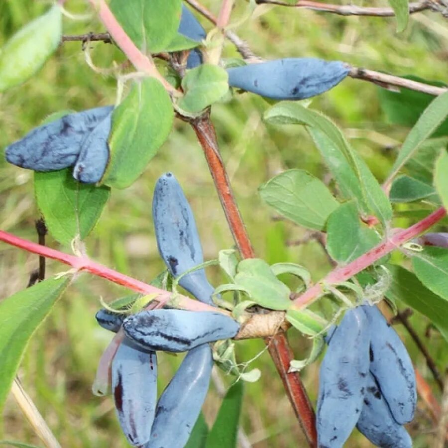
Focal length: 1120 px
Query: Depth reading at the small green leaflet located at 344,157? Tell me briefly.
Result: 21.0 centimeters from the camera.
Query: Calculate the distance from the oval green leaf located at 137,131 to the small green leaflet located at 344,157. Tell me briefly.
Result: Roughly 3.9 centimeters.
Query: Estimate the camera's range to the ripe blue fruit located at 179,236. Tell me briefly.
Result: 20.9 centimeters, roughly.
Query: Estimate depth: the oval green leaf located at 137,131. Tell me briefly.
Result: Close to 20.3 centimeters.
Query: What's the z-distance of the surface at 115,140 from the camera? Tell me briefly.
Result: Its depth is about 20.0 centimeters.
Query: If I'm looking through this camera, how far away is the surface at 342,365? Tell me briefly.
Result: Roughly 19.8 centimeters.
